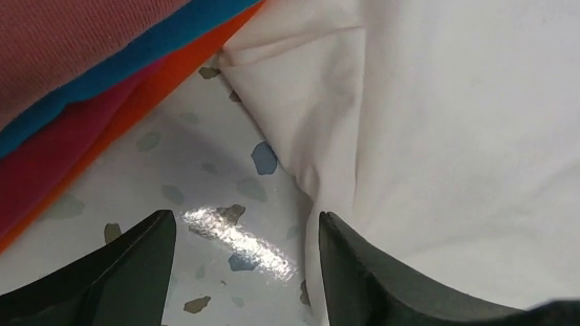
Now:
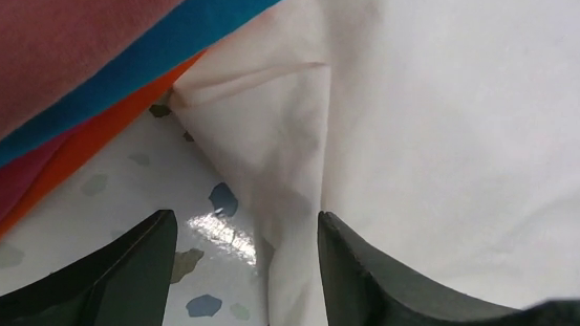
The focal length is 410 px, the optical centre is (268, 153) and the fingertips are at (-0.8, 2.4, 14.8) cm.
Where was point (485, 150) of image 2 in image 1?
[505, 115]
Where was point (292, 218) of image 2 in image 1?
[328, 172]
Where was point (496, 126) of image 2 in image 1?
[515, 92]
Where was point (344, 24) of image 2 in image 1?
out of view
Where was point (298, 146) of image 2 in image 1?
[335, 102]
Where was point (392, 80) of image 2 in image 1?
[421, 44]
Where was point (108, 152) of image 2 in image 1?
[161, 111]
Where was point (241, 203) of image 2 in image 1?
[281, 160]
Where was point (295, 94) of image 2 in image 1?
[334, 53]
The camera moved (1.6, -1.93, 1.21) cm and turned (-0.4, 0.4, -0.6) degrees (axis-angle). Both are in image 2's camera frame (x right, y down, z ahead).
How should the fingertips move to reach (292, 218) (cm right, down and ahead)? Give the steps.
Match in image 1: (328, 172)
Lens distortion: small
With the camera's turn undone = (328, 172) rotated by (0.4, -0.4, 0.6) degrees = (325, 170)
Shift in y = 170 − 218 = -48 px
Pixels from centre = 170 − 153 = 17 px
Depth = (focal length × move down − pixels from centre × move ahead) ÷ shift = (410 × (-1.93) − 17 × 1.21) ÷ (-48) = (-791.3 − 20.57) ÷ (-48) = -811.87 ÷ (-48) = 16.9 cm
Right of the camera = (x − centre x) × depth ÷ focal length = (292 − 268) × 16.9 ÷ 410 = 1.0 cm
Down from the camera = (y − centre y) × depth ÷ focal length = (218 − 153) × 16.9 ÷ 410 = 2.7 cm
From the fingertips = (right, down, depth) − fingertips = (1.0, 2.7, 16.9) − (-0.8, 2.4, 14.8) = (1.8, 0.3, 2.1) cm
Between the fingers? maybe
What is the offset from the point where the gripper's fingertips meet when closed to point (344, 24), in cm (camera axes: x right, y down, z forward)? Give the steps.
Match in image 1: out of view, so can't triangulate
Estimated depth ≈ 16.8 cm
Right of the camera = (x − centre x) × depth ÷ focal length = (344 − 268) × 16.8 ÷ 410 = 3.1 cm
Down from the camera = (y − centre y) × depth ÷ focal length = (24 − 153) × 16.8 ÷ 410 = -5.3 cm
From the fingertips = (right, down, depth) − fingertips = (3.1, -5.3, 16.8) − (-0.8, 2.4, 14.8) = (3.9, -7.7, 2.0) cm
Between the fingers? no
